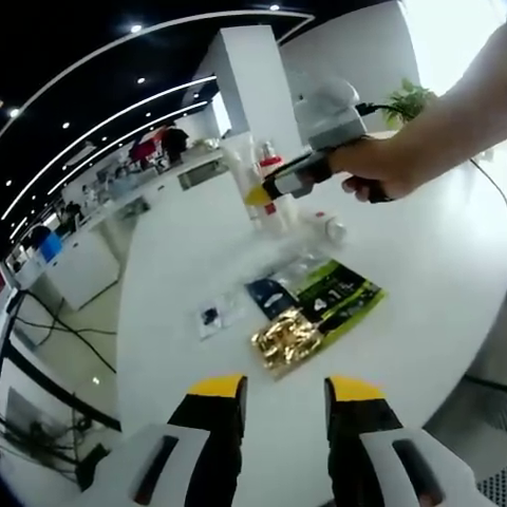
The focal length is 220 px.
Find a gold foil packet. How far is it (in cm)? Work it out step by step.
Position in the image: (289, 338)
Opposite edges: (262, 358), (312, 323)
Apparent size = sqrt((312 - 262)^2 + (358 - 323)^2) = 61 px
True size: about 6.1 cm
Depth = focal length * true size / apparent size = 220 * 6.1 / 61 = 22.0 cm
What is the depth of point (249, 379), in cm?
19.8
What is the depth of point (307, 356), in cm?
20.5
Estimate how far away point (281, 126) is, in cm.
232.5
